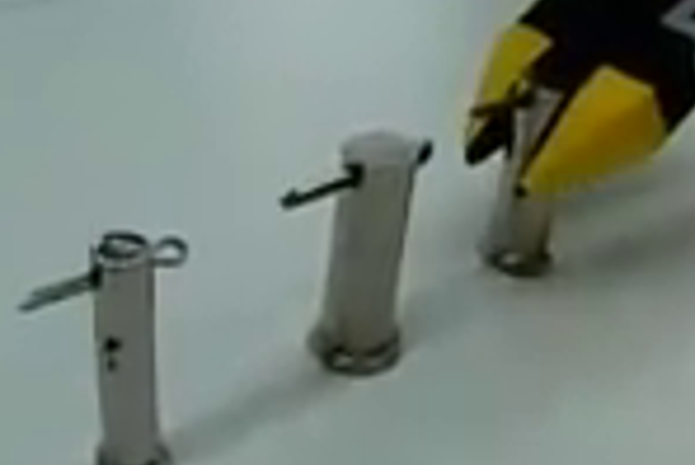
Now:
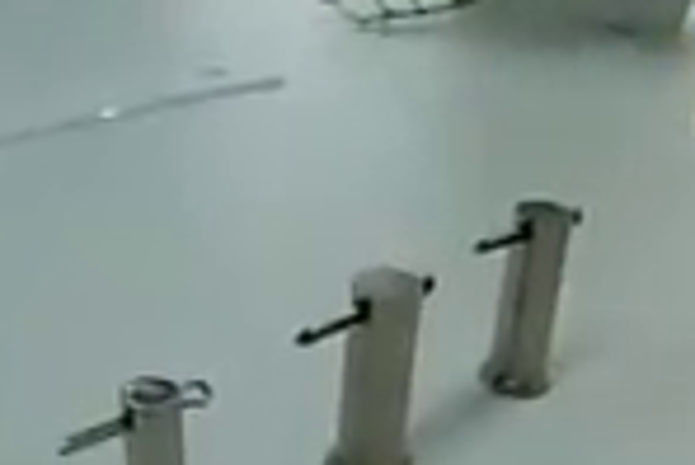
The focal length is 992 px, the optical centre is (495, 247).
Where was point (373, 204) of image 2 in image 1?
[378, 75]
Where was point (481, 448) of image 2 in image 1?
[473, 327]
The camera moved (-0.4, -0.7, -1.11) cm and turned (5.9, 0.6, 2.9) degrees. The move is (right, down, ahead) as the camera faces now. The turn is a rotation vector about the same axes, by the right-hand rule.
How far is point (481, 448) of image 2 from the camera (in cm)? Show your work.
Same point in image 1: (473, 327)
Lens distortion: small
With the camera's turn undone = (473, 327) rotated by (-5.9, -0.6, -2.9) degrees = (469, 432)
Parallax in y = 432 - 448 = -16 px
Pixels from centre = 432 - 247 = 185 px
Depth = (focal length × move down - pixels from centre × move ahead) / parallax = (992 × (-0.7) - 185 × (-1.11)) / (-16) = (-694.4 - (-205.35)) / (-16) = -489.05 / (-16) = 30.6 cm
